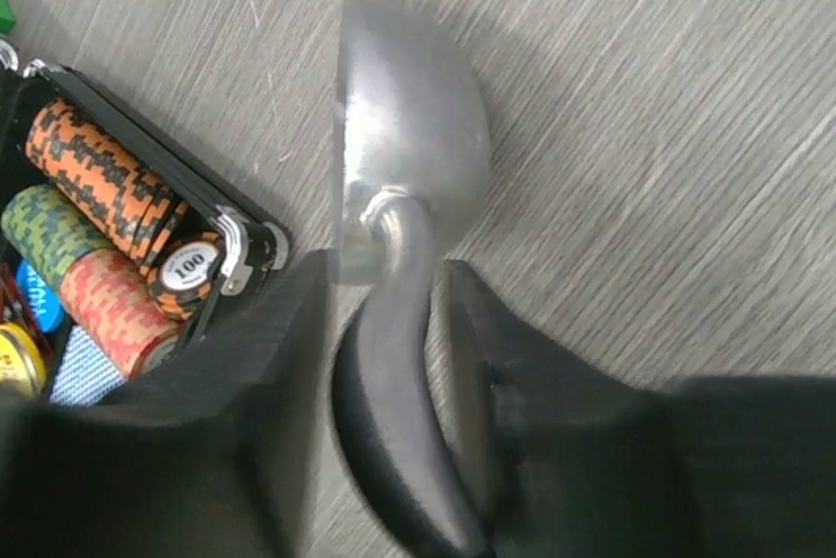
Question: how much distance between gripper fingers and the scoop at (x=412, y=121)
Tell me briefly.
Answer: My estimate: 1.9 inches.

